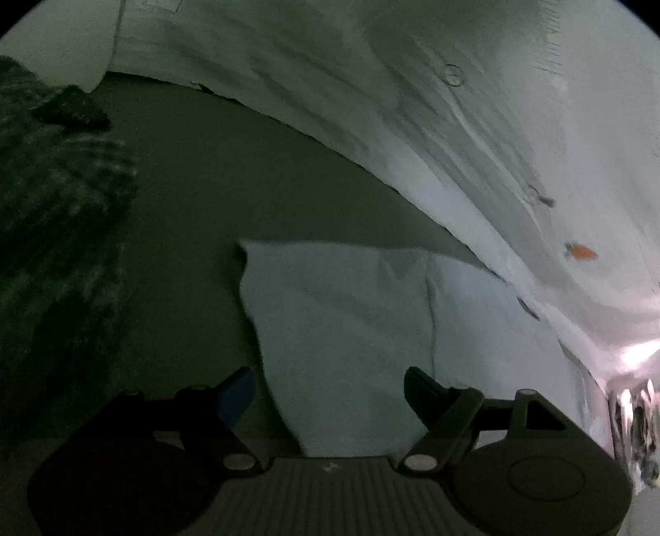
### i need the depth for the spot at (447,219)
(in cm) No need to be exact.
42 cm

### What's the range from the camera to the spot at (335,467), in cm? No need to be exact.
6 cm

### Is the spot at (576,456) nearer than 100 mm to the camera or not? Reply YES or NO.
YES

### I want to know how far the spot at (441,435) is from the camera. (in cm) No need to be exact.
7 cm

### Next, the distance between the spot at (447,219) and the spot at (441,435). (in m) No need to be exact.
0.40 m

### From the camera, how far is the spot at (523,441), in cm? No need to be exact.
6 cm

